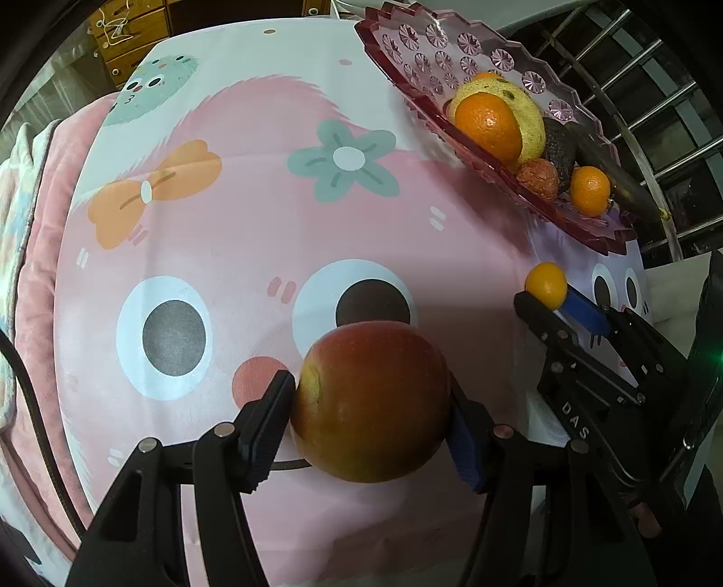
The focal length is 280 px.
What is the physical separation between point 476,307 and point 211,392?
0.163 metres

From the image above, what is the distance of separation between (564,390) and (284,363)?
139 mm

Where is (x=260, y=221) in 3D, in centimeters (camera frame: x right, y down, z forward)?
(-5.7, -4.8, 14.6)

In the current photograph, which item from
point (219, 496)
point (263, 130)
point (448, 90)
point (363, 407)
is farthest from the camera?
point (448, 90)

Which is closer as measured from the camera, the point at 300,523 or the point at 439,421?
the point at 439,421

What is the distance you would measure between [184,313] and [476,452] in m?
0.148

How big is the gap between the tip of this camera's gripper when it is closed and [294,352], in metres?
0.036

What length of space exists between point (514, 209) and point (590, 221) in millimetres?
65

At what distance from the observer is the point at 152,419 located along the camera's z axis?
0.115m

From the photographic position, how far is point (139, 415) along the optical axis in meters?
0.114

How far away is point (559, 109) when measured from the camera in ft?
0.613

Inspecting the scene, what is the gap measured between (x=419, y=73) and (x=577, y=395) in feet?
0.836

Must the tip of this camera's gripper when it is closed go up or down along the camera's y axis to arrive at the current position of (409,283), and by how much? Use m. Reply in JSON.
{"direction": "up", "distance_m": 0.048}

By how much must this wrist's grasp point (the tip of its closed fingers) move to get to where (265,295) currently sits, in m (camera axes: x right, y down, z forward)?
(-0.049, -0.040, 0.010)

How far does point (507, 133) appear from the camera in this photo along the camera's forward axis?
0.107 metres

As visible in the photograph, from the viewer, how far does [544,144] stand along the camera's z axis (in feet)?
0.435

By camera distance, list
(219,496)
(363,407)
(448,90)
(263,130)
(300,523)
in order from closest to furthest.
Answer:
(219,496) → (363,407) → (300,523) → (263,130) → (448,90)

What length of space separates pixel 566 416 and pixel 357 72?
0.956ft

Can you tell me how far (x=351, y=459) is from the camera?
82 mm

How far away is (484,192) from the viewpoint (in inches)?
7.25

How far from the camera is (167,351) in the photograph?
124mm

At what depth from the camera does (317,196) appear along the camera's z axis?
0.156 meters

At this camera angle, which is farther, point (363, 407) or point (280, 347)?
point (280, 347)

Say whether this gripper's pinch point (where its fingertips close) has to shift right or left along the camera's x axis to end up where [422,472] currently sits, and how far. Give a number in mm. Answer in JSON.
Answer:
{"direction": "right", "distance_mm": 38}

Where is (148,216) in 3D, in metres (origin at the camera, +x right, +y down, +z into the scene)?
(-0.134, -0.057, 0.131)

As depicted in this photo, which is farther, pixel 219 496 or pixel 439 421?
pixel 439 421

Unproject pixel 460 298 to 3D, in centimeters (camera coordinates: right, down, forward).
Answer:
(6.2, -0.5, 16.4)
